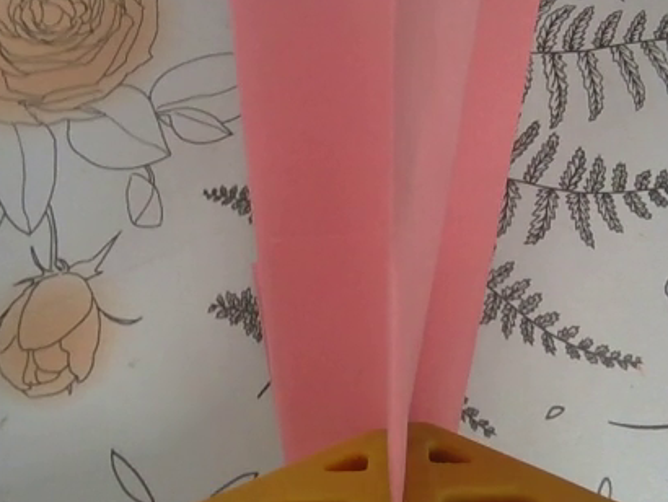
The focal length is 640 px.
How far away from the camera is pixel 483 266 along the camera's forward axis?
4.27 inches

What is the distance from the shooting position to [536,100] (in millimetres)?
117

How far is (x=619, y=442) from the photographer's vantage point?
0.337 ft

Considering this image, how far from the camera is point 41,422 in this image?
0.333ft

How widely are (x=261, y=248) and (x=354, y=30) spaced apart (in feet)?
0.126

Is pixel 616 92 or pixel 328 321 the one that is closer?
pixel 328 321

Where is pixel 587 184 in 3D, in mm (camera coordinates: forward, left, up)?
(113, -46, 12)

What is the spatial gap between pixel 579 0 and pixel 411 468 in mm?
97

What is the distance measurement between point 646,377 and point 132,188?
92 mm

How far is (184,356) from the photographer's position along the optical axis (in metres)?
0.104

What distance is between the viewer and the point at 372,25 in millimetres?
95

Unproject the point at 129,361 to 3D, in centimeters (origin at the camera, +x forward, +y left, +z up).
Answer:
(10.4, 3.2, -1.7)

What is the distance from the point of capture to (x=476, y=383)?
4.11 inches

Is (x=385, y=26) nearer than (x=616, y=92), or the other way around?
(x=385, y=26)

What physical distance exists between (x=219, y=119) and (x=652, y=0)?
90 mm

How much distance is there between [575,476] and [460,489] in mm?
40

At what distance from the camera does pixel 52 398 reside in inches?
4.03

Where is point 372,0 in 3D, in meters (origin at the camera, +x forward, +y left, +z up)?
(0.095, -0.006, 0.038)

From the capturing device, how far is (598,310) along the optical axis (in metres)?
0.108

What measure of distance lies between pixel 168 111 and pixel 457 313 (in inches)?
2.40
